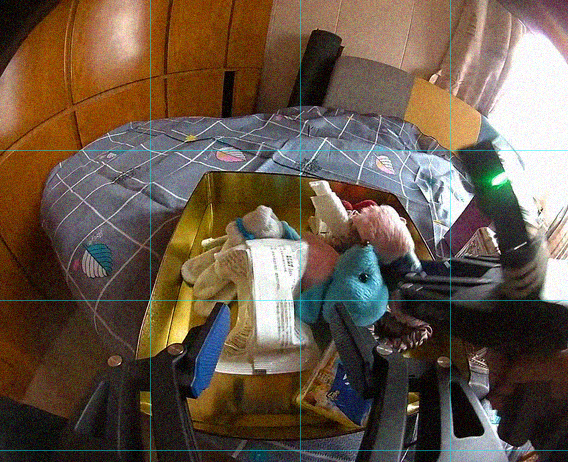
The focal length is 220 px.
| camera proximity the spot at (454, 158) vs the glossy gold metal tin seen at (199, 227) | glossy gold metal tin seen at (199, 227) |
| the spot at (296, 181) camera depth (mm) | 281 |
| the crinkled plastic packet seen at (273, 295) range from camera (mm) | 158 |
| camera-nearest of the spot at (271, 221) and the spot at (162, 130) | spot at (271, 221) |
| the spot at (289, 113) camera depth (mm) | 716 |
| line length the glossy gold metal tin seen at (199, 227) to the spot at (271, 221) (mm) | 111 |
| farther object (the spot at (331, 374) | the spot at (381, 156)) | spot at (381, 156) |
